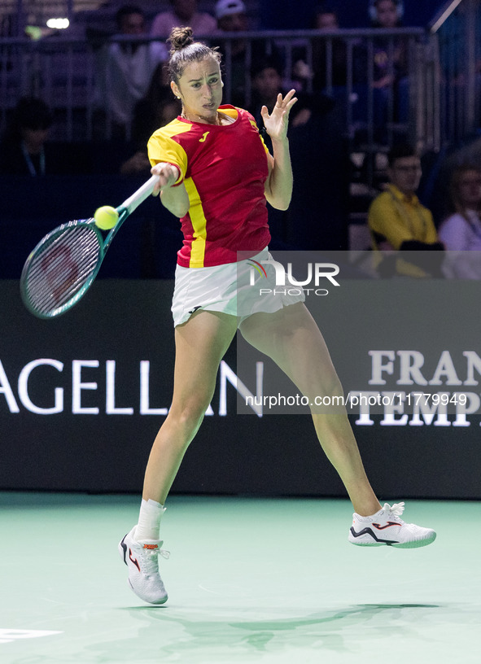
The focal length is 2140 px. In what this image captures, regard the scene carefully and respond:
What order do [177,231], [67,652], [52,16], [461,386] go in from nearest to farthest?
[67,652] < [461,386] < [177,231] < [52,16]

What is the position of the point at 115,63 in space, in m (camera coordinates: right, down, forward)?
(-0.94, -2.01, 15.99)

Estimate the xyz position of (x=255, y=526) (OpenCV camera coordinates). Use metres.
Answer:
(0.06, 0.86, 9.46)

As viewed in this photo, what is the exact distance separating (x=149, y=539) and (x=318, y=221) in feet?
24.8

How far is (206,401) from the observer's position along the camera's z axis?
689cm

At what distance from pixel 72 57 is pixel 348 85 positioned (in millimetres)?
2971

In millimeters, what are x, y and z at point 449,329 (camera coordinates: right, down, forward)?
(1009, -10, 10336)

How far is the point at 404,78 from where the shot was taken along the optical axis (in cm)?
1606

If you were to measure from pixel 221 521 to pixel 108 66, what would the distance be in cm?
707

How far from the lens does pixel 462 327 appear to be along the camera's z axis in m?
10.3

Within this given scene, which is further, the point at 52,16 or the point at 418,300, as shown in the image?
the point at 52,16

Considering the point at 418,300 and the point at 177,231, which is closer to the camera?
the point at 418,300

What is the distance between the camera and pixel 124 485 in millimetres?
10687

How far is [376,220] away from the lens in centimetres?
1373

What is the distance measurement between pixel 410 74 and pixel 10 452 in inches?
246

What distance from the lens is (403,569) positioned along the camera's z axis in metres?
7.77

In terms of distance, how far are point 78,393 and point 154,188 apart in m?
4.47

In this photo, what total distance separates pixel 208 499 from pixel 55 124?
7627mm

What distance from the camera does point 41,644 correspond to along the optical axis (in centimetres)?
595

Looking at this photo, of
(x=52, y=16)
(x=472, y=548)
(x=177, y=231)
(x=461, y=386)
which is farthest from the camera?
(x=52, y=16)

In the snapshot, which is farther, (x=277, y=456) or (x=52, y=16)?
(x=52, y=16)

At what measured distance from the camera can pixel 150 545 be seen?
6.79 m

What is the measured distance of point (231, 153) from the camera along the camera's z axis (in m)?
6.84
